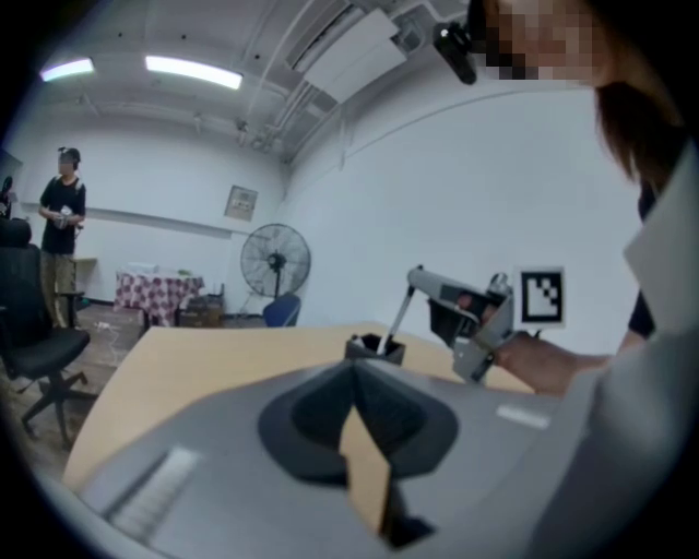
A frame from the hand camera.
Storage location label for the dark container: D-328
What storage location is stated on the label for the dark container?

D-328

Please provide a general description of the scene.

The photo shows an indoor room with pale walls, seen through a wide-angle lens above a light wooden table. A person on the right holds a gripper device bearing a black-and-white square marker near a dark container, while another person stands in the background on the left. An office chair, a cloth-covered table and other furnishings are also visible.

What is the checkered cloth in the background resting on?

A table.

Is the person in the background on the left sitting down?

No, that person is standing.

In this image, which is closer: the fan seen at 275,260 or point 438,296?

Point 438,296.

